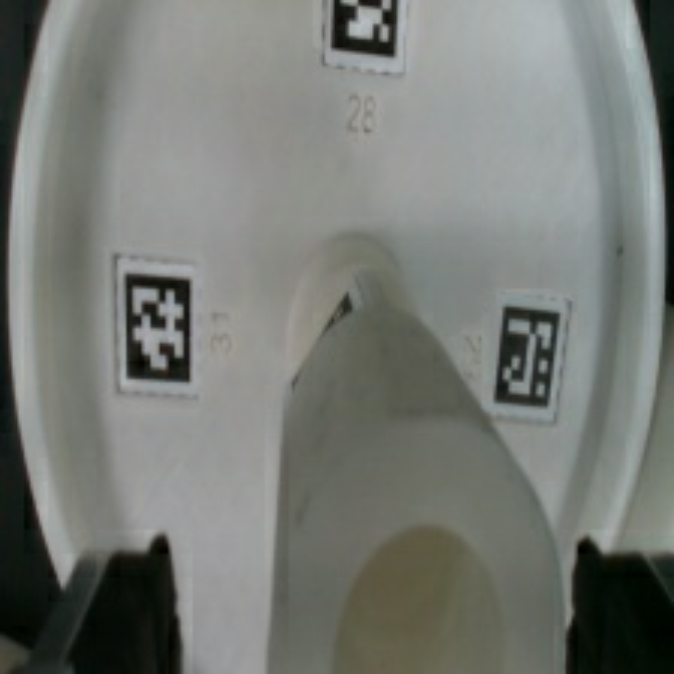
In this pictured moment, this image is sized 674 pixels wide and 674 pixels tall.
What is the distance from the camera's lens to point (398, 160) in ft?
0.50

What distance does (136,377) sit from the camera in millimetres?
154

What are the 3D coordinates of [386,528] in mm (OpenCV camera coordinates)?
(6, 15, 65)

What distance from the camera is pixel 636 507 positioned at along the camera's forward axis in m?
0.17

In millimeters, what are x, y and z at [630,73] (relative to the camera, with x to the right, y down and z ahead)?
(91, -46, 150)

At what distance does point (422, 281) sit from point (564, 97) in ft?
0.18

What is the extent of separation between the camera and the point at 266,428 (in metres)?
0.16

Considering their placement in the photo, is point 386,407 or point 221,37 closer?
point 386,407

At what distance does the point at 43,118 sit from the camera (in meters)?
0.14

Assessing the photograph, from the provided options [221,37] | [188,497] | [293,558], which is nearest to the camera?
[293,558]

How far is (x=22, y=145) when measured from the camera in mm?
137

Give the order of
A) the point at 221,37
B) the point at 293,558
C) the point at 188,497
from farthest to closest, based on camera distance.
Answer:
the point at 188,497 > the point at 221,37 > the point at 293,558

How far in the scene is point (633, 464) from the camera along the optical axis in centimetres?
16.6

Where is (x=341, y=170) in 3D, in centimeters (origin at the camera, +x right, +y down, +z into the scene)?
(0.0, -2.9, 15.1)

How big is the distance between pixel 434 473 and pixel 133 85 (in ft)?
0.39

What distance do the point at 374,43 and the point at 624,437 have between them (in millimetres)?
116

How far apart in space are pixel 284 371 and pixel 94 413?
61mm

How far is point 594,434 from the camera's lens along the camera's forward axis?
175mm

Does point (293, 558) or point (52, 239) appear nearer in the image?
point (293, 558)

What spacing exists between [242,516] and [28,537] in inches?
2.84

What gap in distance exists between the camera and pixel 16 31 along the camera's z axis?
138 millimetres

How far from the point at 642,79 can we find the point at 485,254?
0.183 feet

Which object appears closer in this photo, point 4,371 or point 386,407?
point 386,407
